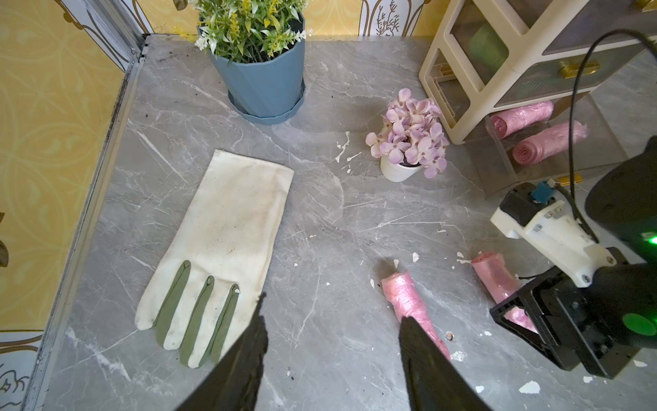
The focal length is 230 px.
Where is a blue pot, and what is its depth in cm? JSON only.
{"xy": [267, 71], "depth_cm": 28.2}
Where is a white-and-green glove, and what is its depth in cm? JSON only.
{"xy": [219, 241], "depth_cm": 31.0}
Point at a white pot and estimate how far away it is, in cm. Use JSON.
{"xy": [398, 171], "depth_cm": 32.8}
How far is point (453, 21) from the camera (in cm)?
33.7
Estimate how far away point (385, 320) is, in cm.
29.4
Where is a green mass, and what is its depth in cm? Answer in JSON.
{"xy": [489, 46], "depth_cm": 30.2}
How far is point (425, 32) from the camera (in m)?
0.510
